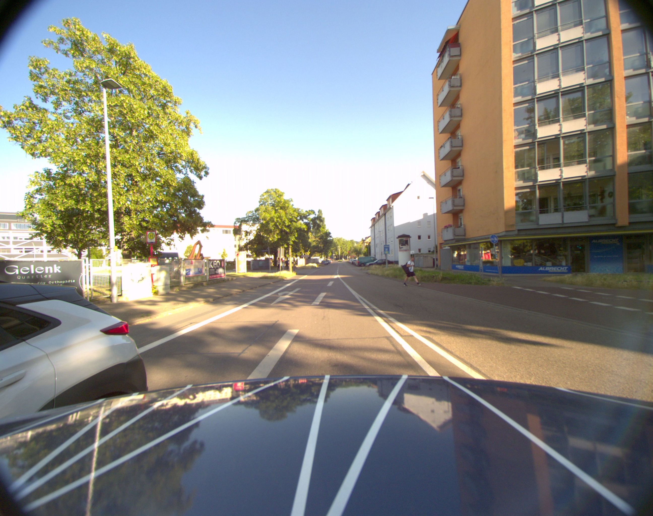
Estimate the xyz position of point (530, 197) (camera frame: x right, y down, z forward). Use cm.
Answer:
(1402, -436, 1585)

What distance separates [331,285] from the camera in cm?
1497

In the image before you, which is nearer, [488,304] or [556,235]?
[488,304]

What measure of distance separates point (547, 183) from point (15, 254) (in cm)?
11057

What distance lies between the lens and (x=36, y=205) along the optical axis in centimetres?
1129

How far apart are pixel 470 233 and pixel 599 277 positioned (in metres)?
9.19

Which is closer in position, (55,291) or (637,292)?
(55,291)

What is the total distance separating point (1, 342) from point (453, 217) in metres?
26.9

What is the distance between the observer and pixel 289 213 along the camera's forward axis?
23.3 metres

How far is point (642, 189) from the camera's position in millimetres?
13773

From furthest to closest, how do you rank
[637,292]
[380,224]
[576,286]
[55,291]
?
[380,224], [576,286], [637,292], [55,291]

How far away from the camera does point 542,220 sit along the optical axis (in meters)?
14.5

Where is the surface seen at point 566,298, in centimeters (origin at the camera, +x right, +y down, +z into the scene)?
(915, 147, 880)

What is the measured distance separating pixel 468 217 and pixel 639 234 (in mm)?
9463

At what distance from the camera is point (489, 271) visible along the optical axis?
17.6 m

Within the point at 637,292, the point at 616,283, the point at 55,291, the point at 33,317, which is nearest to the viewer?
the point at 33,317

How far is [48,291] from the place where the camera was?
7.47 m

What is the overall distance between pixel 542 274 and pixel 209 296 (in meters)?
20.6

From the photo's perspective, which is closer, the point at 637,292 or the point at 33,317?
the point at 33,317

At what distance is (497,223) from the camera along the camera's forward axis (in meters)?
16.8

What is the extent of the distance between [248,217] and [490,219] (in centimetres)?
3923

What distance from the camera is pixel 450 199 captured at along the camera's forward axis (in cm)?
2173

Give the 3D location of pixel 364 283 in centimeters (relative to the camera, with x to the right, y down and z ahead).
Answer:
(259, 159, 1615)
